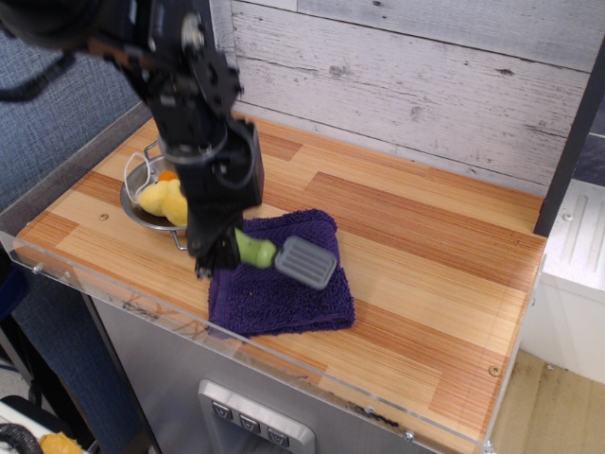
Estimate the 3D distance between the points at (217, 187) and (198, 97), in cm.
6.4
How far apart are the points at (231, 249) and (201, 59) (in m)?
0.133
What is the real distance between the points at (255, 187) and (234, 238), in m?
0.048
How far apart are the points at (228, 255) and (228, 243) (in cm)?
1.3
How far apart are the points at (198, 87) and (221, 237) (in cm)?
10.6
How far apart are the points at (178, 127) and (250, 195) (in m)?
0.063
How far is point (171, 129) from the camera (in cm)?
31.3
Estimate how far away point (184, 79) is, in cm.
30.5
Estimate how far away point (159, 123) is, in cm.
31.2
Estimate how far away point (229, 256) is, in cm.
37.4
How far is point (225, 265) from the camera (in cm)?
39.8
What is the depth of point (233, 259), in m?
0.381
